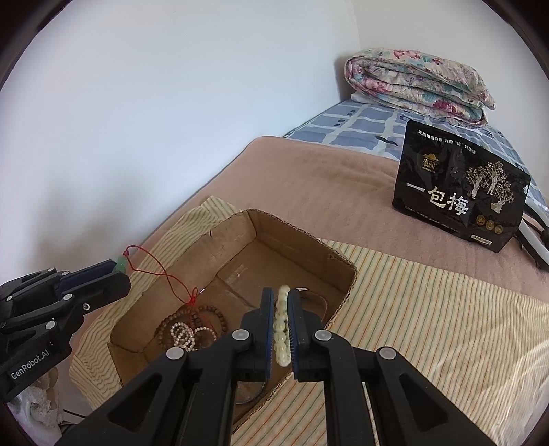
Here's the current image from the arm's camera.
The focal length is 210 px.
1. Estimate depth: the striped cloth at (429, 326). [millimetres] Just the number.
183
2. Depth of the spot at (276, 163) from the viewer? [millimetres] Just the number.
457
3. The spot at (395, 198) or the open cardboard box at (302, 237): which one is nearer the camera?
open cardboard box at (302, 237)
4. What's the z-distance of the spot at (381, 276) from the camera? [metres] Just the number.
0.242
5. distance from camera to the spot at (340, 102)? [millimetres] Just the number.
880
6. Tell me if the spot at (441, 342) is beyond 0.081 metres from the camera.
Yes
